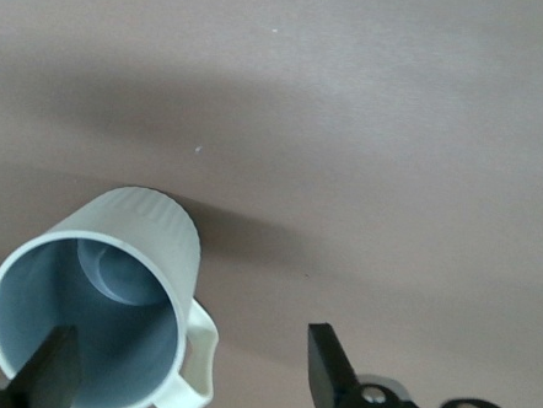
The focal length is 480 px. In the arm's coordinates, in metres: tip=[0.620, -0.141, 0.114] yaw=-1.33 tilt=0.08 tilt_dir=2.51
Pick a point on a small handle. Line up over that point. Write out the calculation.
Small handle: at (194, 366)
Spot straight below the gripper: (216, 234)
Error right in the image: about -0.016 m
Error up in the image: about -0.086 m
Image right, in the arm's axes = (cos(yaw), sin(yaw)) = (cos(-1.33), sin(-1.33)) = (0.238, -0.971)
Image up, in the arm's axes = (-sin(yaw), cos(yaw)) = (0.971, 0.238)
Move = error right * image right + error up * image up = -0.016 * (0.238, -0.971) + (-0.086) * (0.971, 0.238) = (-0.087, -0.005) m
Goal = tip + move = (0.620, -0.141) + (-0.087, -0.005) = (0.533, -0.146) m
Distance to move = sqrt((-0.087)^2 + (-0.005)^2) = 0.087 m
Lined up to begin with (within 0.02 m)? 0.087 >= 0.02, so no
